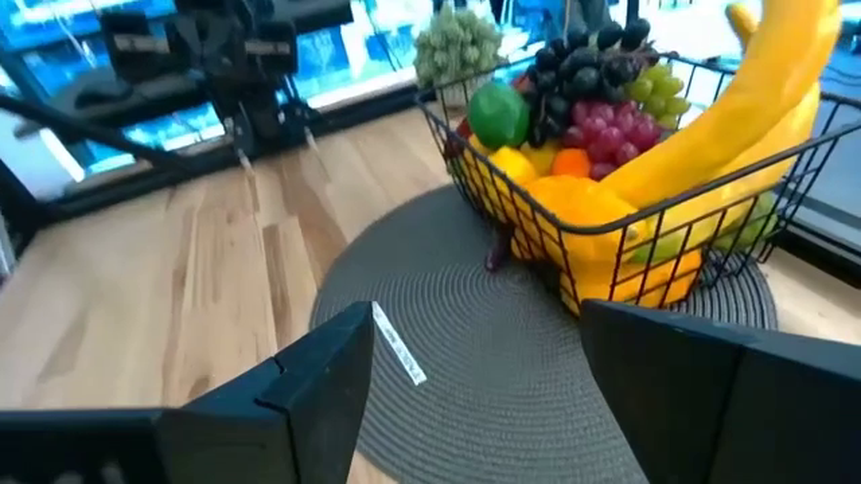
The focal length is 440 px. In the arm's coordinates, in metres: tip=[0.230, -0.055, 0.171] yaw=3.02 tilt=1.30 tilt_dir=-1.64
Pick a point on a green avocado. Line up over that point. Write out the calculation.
Green avocado: at (498, 116)
Where the gripper would land: below the picture
Error right in the picture: about 0.028 m
Error up in the picture: about 0.279 m
Picture right, in the arm's axes = (cos(yaw), sin(yaw)) = (cos(3.02), sin(3.02)) = (-0.993, 0.121)
Picture up, in the arm's axes = (-sin(yaw), cos(yaw)) = (-0.121, -0.993)
Move = error right * picture right + error up * picture up = 0.028 * (-0.993, 0.121) + 0.279 * (-0.121, -0.993) = (-0.062, -0.274) m
New position = tip + move = (0.230, -0.055) + (-0.062, -0.274) = (0.168, -0.329) m
Length of the move = sqrt((-0.062)^2 + (-0.274)^2) = 0.281 m
Already lined up (within 0.02 m)? 0.281 >= 0.02, so no
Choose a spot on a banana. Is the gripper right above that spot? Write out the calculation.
Banana: at (790, 46)
Where the gripper would land: below the picture
Error right in the picture: about 0.179 m
Error up in the picture: about 0.173 m
Picture right, in the arm's axes = (cos(yaw), sin(yaw)) = (cos(3.02), sin(3.02)) = (-0.993, 0.121)
Picture up, in the arm's axes = (-sin(yaw), cos(yaw)) = (-0.121, -0.993)
Move = error right * picture right + error up * picture up = 0.179 * (-0.993, 0.121) + 0.173 * (-0.121, -0.993) = (-0.199, -0.150) m
New position = tip + move = (0.230, -0.055) + (-0.199, -0.150) = (0.031, -0.205) m
Length of the move = sqrt((-0.199)^2 + (-0.150)^2) = 0.249 m
Lined up (within 0.02 m)? 0.249 >= 0.02, so no
